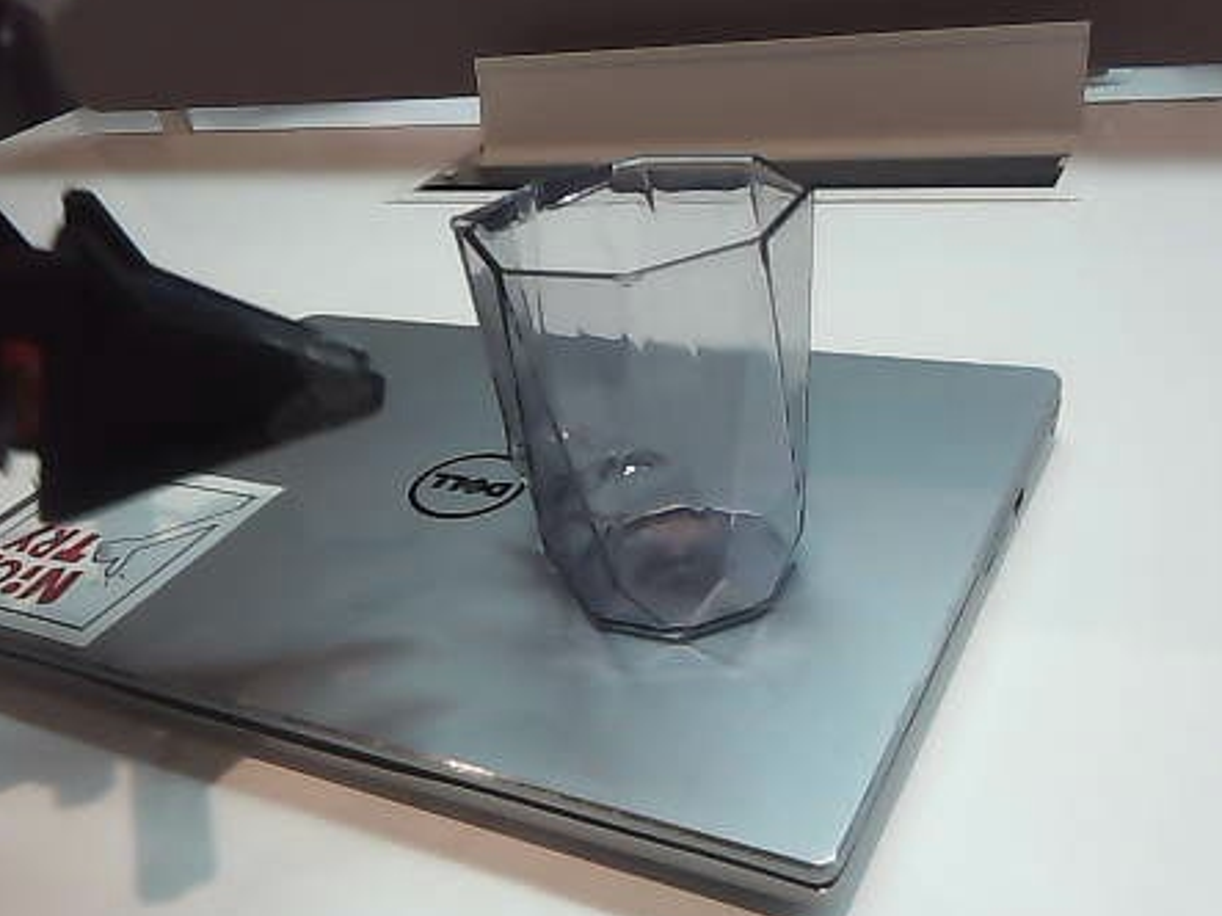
Putting the cup into the spot the laptop currently occupies means moving it which way in the image, right or left?
left
If the image were mirrored left-to-right, which side would the laptop be on relative to the cup, right or left?
right
Suppose a haze effect is added that grows stronger toward the bottom of the picture; which of the cup or the laptop looks hazier?
the laptop
